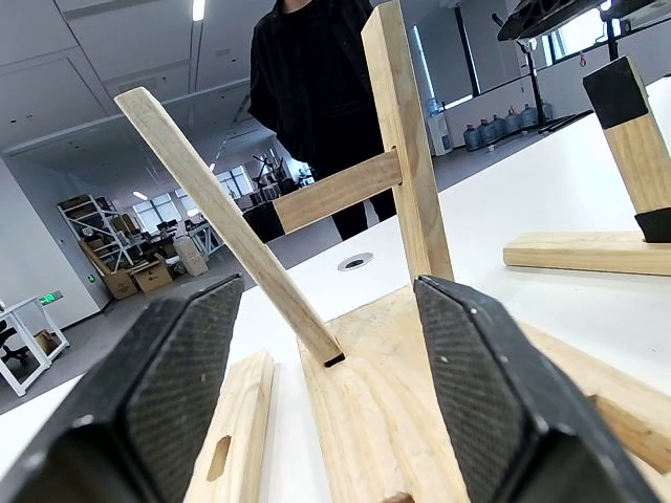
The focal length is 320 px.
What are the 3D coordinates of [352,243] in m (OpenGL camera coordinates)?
(0.032, 0.044, -0.572)

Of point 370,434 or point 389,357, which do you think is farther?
point 389,357

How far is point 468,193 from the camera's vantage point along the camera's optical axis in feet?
1.944

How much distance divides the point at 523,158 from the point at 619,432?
0.687 m

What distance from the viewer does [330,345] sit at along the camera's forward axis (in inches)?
8.48

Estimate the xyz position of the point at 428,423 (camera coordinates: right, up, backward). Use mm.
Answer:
(43, -72, -147)

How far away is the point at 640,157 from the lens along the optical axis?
0.206m

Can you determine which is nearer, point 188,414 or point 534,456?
point 534,456

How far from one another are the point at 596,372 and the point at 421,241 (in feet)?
0.393

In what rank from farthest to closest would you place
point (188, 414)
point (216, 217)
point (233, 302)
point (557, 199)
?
point (557, 199) → point (216, 217) → point (233, 302) → point (188, 414)

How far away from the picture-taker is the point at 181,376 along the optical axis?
6.6 cm

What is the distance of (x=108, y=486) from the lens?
4.9 cm

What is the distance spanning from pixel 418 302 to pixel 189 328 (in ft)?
0.208

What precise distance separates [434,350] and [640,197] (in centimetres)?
23.2

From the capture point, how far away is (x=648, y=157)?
0.202 metres

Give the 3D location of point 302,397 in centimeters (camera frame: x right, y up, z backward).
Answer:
(-2.4, -9.7, -23.8)

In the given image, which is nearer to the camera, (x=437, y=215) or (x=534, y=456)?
(x=534, y=456)

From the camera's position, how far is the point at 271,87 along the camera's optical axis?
1.270 meters

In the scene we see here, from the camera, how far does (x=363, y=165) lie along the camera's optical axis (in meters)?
0.227

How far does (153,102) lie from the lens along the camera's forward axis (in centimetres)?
19.0

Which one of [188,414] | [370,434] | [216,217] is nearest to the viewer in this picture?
[188,414]

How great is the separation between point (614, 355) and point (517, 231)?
0.223 m

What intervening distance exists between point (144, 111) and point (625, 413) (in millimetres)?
276
